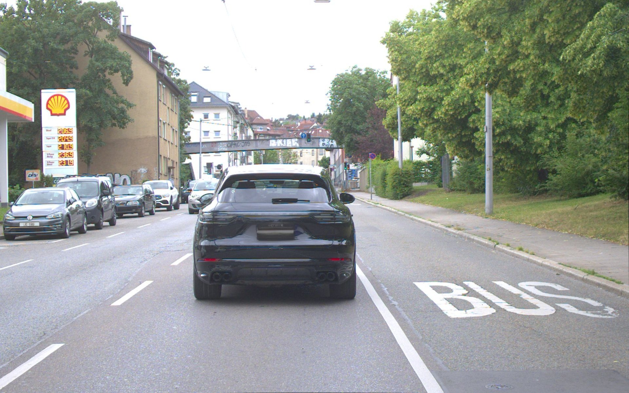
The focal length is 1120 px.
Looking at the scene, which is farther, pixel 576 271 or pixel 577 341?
pixel 576 271

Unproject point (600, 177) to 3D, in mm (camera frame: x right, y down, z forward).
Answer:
(9354, -483, 36470)

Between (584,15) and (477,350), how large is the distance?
18888 millimetres

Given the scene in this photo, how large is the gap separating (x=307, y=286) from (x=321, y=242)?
0.52 metres

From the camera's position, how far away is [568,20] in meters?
28.3

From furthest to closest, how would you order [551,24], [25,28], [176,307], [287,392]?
[25,28] > [551,24] > [176,307] > [287,392]

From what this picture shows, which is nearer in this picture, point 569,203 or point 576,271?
point 576,271

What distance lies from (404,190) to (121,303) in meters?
54.1

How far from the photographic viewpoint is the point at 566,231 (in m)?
26.7

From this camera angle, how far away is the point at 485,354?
9.80 metres

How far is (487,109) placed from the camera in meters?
41.5

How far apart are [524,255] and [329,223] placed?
8.98m

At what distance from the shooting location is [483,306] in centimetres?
1323

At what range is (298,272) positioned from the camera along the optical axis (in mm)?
12529

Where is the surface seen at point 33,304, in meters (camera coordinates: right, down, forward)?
(-3.47, 1.38, 13.99)

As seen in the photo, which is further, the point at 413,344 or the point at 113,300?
the point at 113,300

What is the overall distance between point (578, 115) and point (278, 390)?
3281cm

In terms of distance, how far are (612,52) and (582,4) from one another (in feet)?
20.9

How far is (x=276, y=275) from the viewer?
41.0 ft

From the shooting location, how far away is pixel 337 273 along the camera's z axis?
12.6 m

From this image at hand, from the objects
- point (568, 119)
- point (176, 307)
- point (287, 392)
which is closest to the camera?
point (287, 392)

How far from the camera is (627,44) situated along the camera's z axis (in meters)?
21.4

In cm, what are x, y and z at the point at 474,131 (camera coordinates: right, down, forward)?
(599, -226, 4152)
